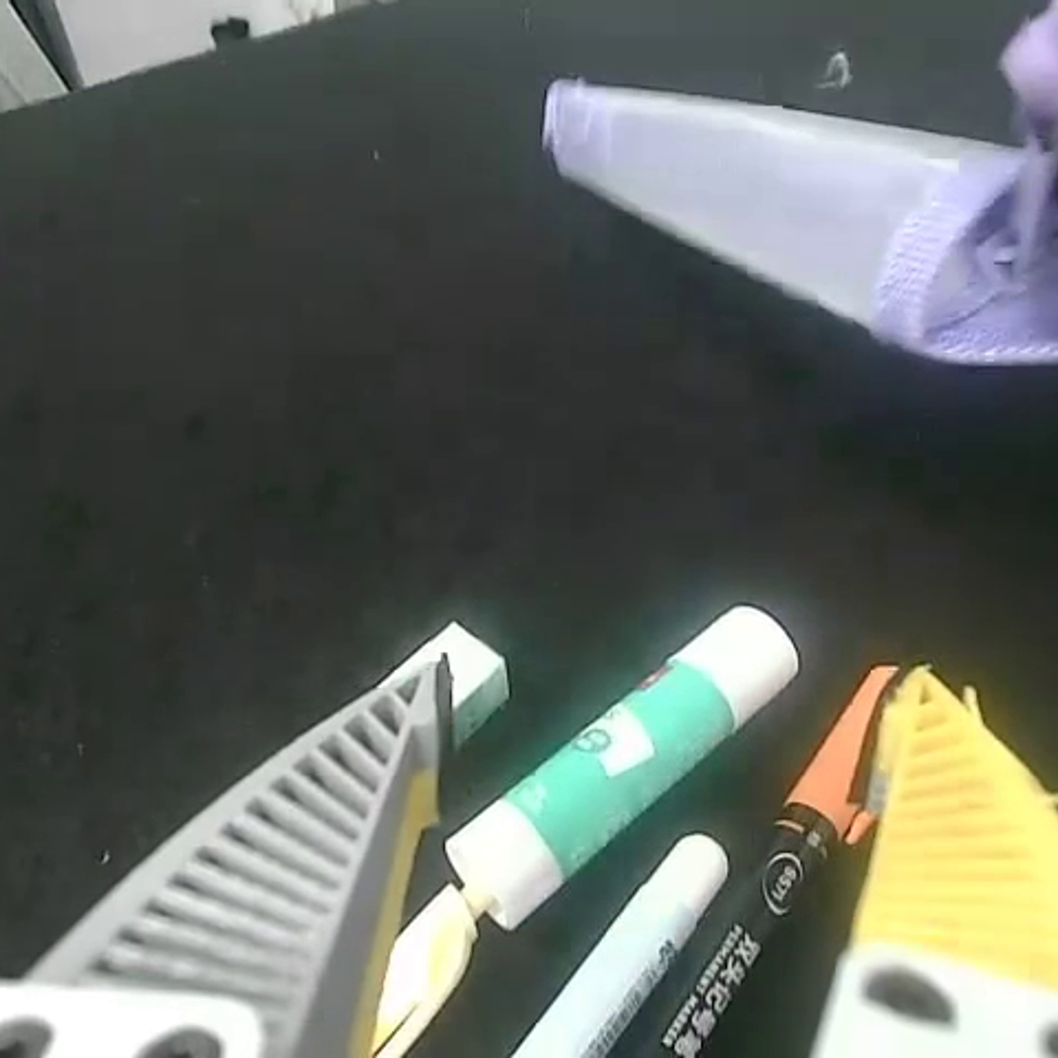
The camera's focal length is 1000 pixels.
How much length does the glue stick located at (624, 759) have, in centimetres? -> About 8.6 centimetres.
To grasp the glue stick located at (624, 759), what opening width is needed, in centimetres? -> About 2.0 centimetres.
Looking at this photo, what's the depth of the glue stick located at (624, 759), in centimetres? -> About 19.8 centimetres.
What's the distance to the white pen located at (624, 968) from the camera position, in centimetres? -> About 17.9 centimetres.
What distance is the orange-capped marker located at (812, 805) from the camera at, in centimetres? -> About 19.7 centimetres.
